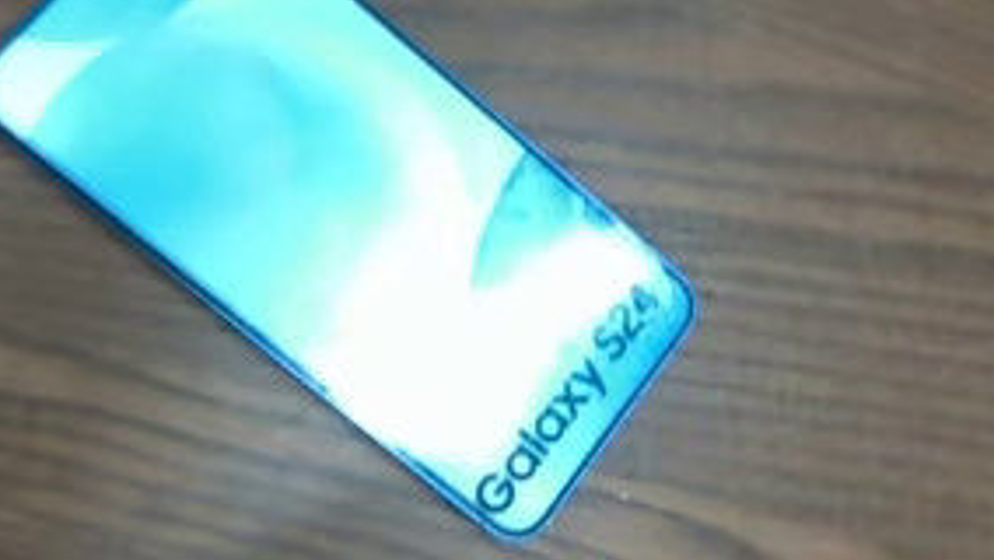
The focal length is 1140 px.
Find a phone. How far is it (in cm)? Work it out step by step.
Location: (208, 85)
Endpoints: (236, 328), (449, 77)
Apparent size = √((449 - 236)² + (328 - 77)²) = 329 px
Real size ≈ 7.4 cm
Distance from the camera = focal length × real size / apparent size = 1140 × 7.4 / 329 = 25.6 cm
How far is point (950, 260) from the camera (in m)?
0.303
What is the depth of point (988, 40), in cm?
31.4
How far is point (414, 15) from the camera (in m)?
0.272
